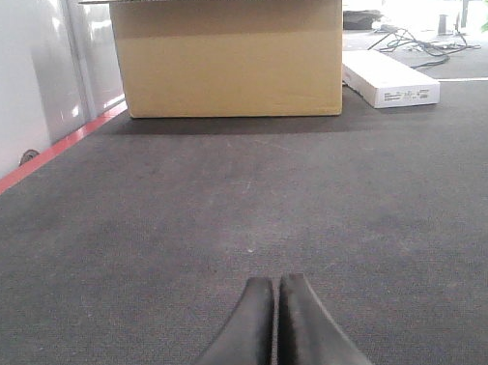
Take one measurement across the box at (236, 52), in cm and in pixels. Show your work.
True size ≈ 44.7 cm
Endpoints: (117, 56), (341, 50)
Size in pixels = sqrt((341 - 117)^2 + (56 - 50)^2) = 224 px
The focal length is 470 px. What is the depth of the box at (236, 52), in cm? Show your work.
Depth = focal length * true size / size in pixels = 470 * 44.7 / 224 = 93.8 cm
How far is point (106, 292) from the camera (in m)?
0.438
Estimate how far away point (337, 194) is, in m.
0.612
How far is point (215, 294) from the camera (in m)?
0.424
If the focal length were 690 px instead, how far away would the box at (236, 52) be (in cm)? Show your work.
Depth = focal length * true size / size in pixels = 690 * 44.7 / 224 = 137.7 cm
